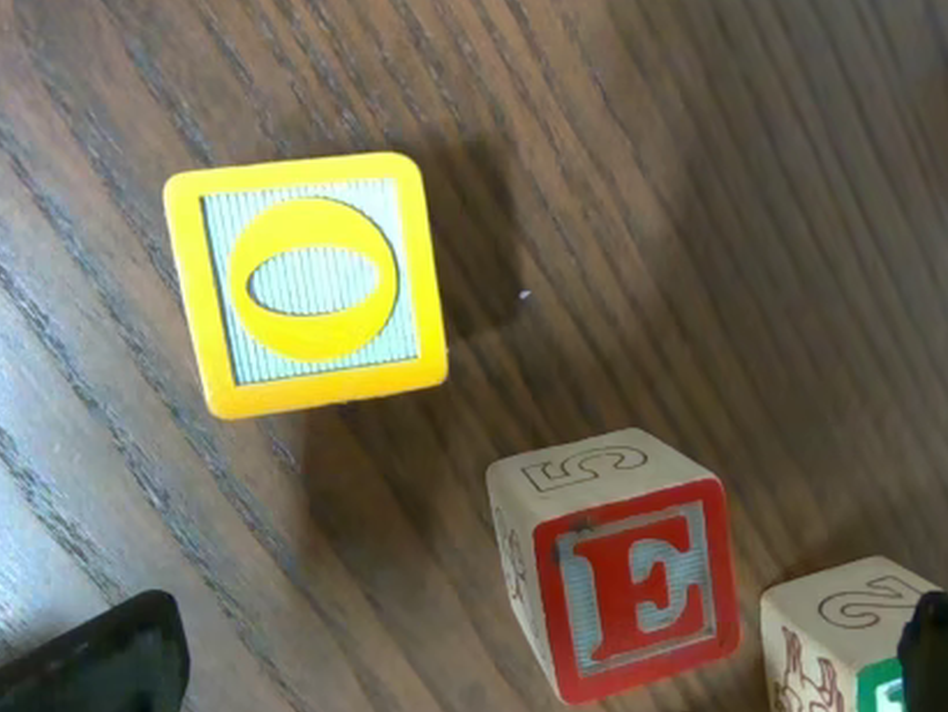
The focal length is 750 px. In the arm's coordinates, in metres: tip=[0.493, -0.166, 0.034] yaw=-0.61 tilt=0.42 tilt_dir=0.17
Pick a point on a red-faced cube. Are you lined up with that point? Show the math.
Red-faced cube: pixel (606, 507)
Where the gripper would land: (465, 527)
Offset right in the picture: about 0.014 m
Offset up in the picture: about 0.013 m
Picture right, in the arm's axes = (cos(yaw), sin(yaw)) = (cos(-0.61), sin(-0.61)) = (0.820, -0.573)
Picture up, in the arm's axes = (-sin(yaw), cos(yaw)) = (0.573, 0.820)
Move = offset right * picture right + offset up * picture up = 0.014 * (0.820, -0.573) + 0.013 * (0.573, 0.820) = (0.019, 0.003) m
Goal = tip + move = (0.493, -0.166) + (0.019, 0.003) = (0.512, -0.163) m
Distance to move = sqrt(0.019^2 + 0.003^2) = 0.019 m
Lined up (within 0.02 m)? 0.019 < 0.02, so yes
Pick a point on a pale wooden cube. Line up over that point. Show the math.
Pale wooden cube: pixel (838, 613)
Where the gripper would land: (465, 527)
Offset right in the picture: about 0.066 m
Offset up in the picture: about -0.018 m
Picture right, in the arm's axes = (cos(yaw), sin(yaw)) = (cos(-0.61), sin(-0.61)) = (0.820, -0.573)
Picture up, in the arm's axes = (-sin(yaw), cos(yaw)) = (0.573, 0.820)
Move = offset right * picture right + offset up * picture up = 0.066 * (0.820, -0.573) + (-0.018) * (0.573, 0.820) = (0.044, -0.053) m
Goal = tip + move = (0.493, -0.166) + (0.044, -0.053) = (0.537, -0.219) m
Distance to move = sqrt(0.044^2 + (-0.053)^2) = 0.069 m
Lined up to begin with (within 0.02 m)? 0.069 >= 0.02, so no
